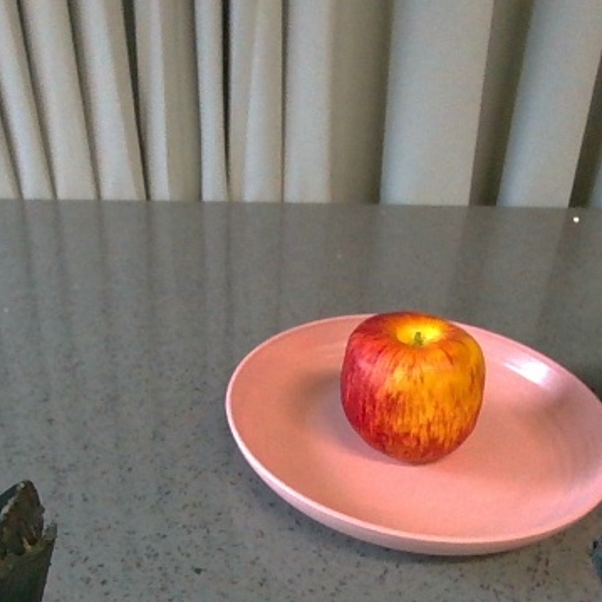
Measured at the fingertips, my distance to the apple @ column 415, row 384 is 0.21 m.
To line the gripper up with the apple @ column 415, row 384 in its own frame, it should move 0.07 m right and 0.10 m down.
